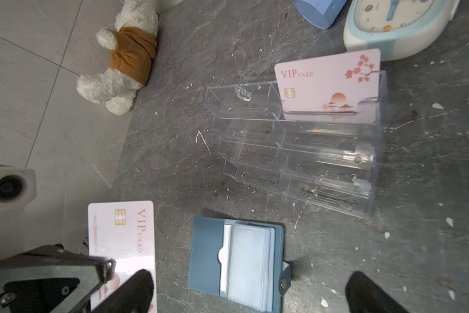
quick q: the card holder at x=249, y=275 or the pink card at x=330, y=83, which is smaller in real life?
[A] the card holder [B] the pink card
[B] the pink card

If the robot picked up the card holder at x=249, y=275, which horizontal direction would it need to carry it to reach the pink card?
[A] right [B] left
[A] right

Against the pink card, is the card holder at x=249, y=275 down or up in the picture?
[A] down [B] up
[A] down

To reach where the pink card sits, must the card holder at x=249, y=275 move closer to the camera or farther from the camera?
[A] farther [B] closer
[B] closer

